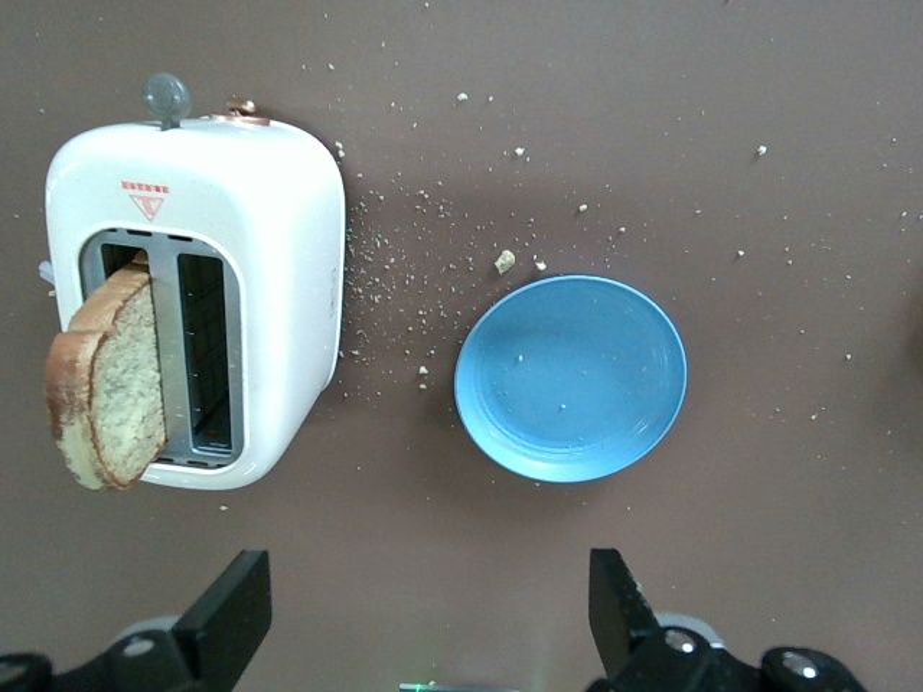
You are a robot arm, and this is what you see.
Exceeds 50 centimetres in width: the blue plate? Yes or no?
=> no
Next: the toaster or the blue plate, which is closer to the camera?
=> the toaster
